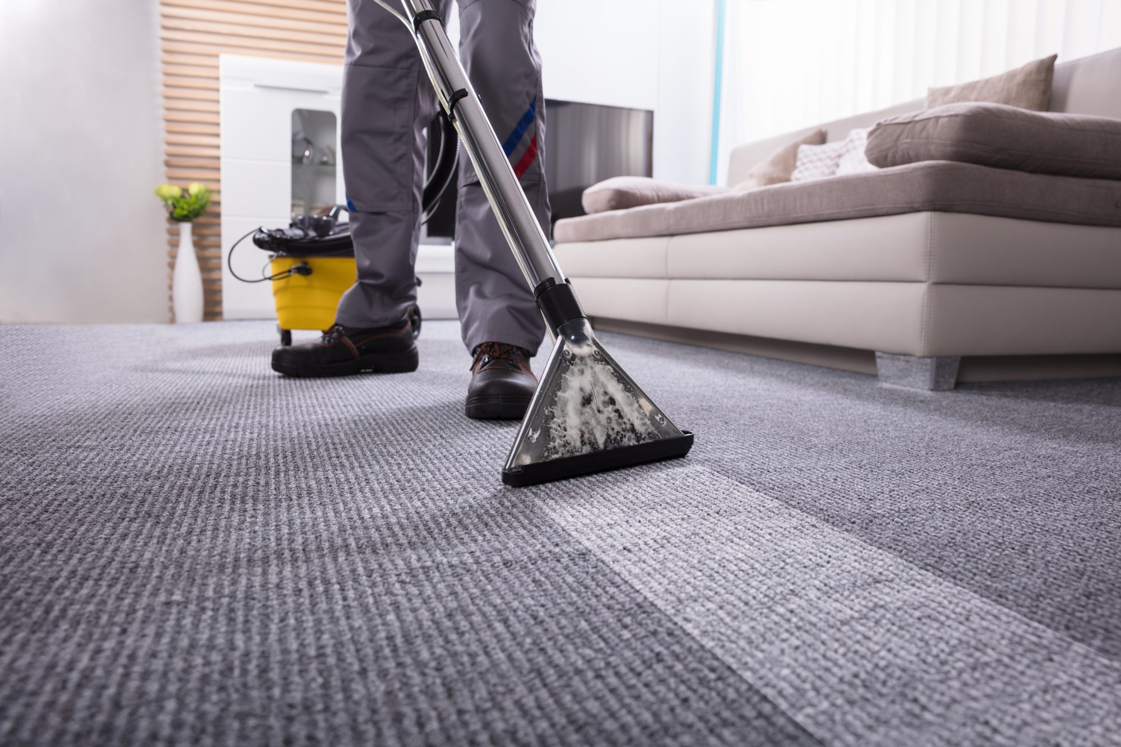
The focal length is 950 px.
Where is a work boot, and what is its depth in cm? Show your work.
Position in the image: (351, 352)
Endpoints: (272, 361), (416, 346)
Size in pixels = sqrt((416 - 272)^2 + (361 - 346)^2) = 145 px
Physical size: about 27.3 cm
Depth = focal length * physical size / size in pixels = 950 * 27.3 / 145 = 178.9 cm
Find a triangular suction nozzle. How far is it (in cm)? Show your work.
Position in the image: (587, 417)
Endpoints: (518, 431), (657, 406)
Size in pixels = sqrt((657 - 518)^2 + (431 - 406)^2) = 141 px
Physical size: about 16.9 cm
Depth = focal length * physical size / size in pixels = 950 * 16.9 / 141 = 113.9 cm
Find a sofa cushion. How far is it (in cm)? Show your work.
Position in the image: (639, 193)
Endpoints: (580, 199), (726, 188)
Size in pixels = sqrt((726 - 580)^2 + (199 - 188)^2) = 146 px
Physical size: about 43.8 cm
Depth = focal length * physical size / size in pixels = 950 * 43.8 / 146 = 285.0 cm
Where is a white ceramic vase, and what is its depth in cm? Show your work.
Position in the image: (186, 279)
Endpoints: (185, 221), (188, 321)
Size in pixels = sqrt((188 - 185)^2 + (321 - 221)^2) = 100 px
Physical size: about 39.2 cm
Depth = focal length * physical size / size in pixels = 950 * 39.2 / 100 = 372.4 cm
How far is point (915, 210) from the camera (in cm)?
175.8
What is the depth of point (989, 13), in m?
3.05
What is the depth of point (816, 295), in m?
1.97
